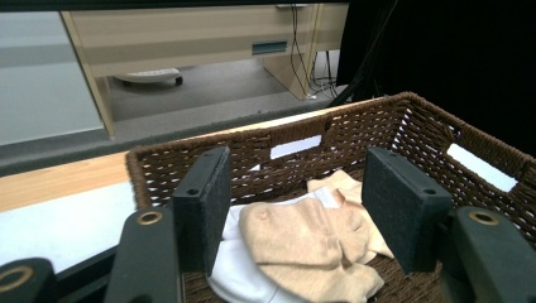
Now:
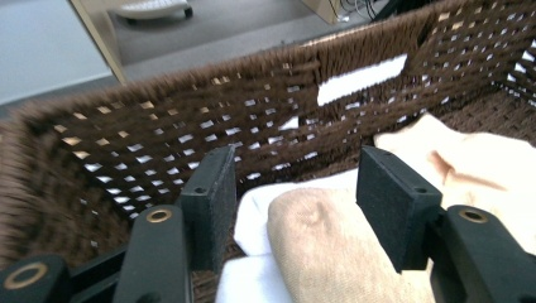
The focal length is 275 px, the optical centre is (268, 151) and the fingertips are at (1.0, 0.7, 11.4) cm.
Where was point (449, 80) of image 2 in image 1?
[349, 150]
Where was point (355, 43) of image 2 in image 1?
[289, 128]
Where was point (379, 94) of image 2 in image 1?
[306, 155]
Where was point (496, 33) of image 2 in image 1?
[371, 126]
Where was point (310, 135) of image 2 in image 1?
[266, 176]
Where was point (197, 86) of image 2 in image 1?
[210, 144]
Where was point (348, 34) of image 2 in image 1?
[285, 124]
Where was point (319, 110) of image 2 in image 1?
[271, 161]
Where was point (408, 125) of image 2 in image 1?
[328, 175]
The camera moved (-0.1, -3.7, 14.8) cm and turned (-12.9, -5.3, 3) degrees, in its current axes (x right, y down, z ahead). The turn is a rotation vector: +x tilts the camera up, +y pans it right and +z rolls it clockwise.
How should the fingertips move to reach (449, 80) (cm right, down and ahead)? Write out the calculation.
Match in image 1: (349, 150)
Lens distortion: small
Without the rotation = (349, 150) rotated by (12.9, 5.3, -3) degrees = (379, 81)
Shift in x = 379 - 449 = -70 px
Pixels from centre = 379 - 268 = 111 px
Depth = (focal length * move right - pixels from centre * move ahead) / shift = (275 * (-0.1) - 111 * 14.8) / (-70) = (-27.5 - 1642.8) / (-70) = -1670.3 / (-70) = 23.9 cm
Right of the camera: about 15.9 cm
Down from the camera: about -6.3 cm
Offset = (right, down, depth) - fingertips = (15.9, -6.3, 23.9) - (1.0, 0.7, 11.4) = (14.9, -7.0, 12.5) cm
Between the fingers? no
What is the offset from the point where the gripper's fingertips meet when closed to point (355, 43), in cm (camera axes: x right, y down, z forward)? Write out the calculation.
Match in image 1: (289, 128)
Lens distortion: small
Without the rotation = (289, 128) rotated by (12.9, 5.3, -3) degrees = (314, 61)
Shift in x = 314 - 355 = -41 px
Pixels from centre = 314 - 268 = 46 px
Depth = (focal length * move right - pixels from centre * move ahead) / shift = (275 * (-0.1) - 46 * 14.8) / (-41) = (-27.5 - 680.8) / (-41) = -708.3 / (-41) = 17.3 cm
Right of the camera = (x - centre x) * depth / focal length = (355 - 268) * 17.3 / 275 = 5.5 cm
Down from the camera = (y - centre y) * depth / focal length = (43 - 151) * 17.3 / 275 = -6.8 cm
Offset = (right, down, depth) - fingertips = (5.5, -6.8, 17.3) - (1.0, 0.7, 11.4) = (4.5, -7.5, 5.9) cm
Between the fingers? no
